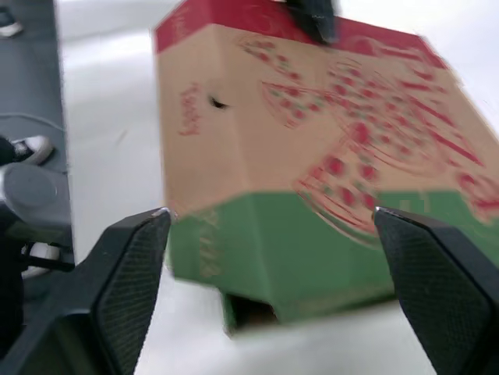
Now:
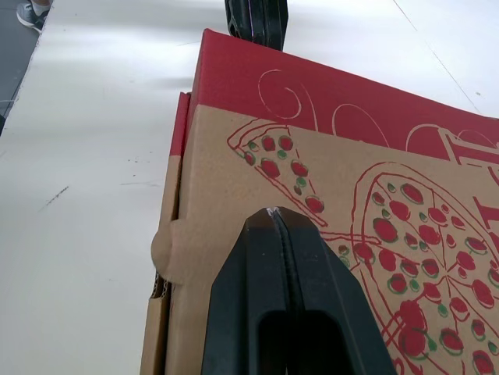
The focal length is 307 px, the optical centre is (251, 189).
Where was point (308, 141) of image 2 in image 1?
[283, 44]
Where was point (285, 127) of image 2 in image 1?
[268, 36]
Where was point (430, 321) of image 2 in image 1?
[372, 131]
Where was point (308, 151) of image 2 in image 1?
[284, 49]
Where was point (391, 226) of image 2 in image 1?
[343, 88]
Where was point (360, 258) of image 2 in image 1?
[326, 101]
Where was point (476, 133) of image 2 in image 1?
[395, 43]
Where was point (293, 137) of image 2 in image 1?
[274, 41]
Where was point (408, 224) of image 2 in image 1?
[354, 88]
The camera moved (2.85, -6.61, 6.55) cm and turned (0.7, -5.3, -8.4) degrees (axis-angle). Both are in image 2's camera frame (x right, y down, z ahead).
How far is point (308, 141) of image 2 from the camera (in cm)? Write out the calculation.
Match in image 1: (283, 44)
Lens distortion: small
Without the rotation = (283, 44) rotated by (-0.7, 5.3, 8.4) degrees = (333, 54)
Shift in y = 54 - 141 = -87 px
Pixels from centre = 54 - 189 = -135 px
Depth = (focal length * move down - pixels from centre * move ahead) / shift = (307 * (-6.61) - (-135) * 6.55) / (-87) = (-2029.27 - (-884.25)) / (-87) = -1145.02 / (-87) = 13.2 cm
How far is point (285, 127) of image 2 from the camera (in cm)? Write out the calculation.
Match in image 1: (268, 36)
Lens distortion: small
Without the rotation = (268, 36) rotated by (-0.7, 5.3, 8.4) degrees = (319, 45)
Shift in y = 45 - 127 = -82 px
Pixels from centre = 45 - 189 = -144 px
Depth = (focal length * move down - pixels from centre * move ahead) / shift = (307 * (-6.61) - (-144) * 6.55) / (-82) = (-2029.27 - (-943.2)) / (-82) = -1086.07 / (-82) = 13.2 cm
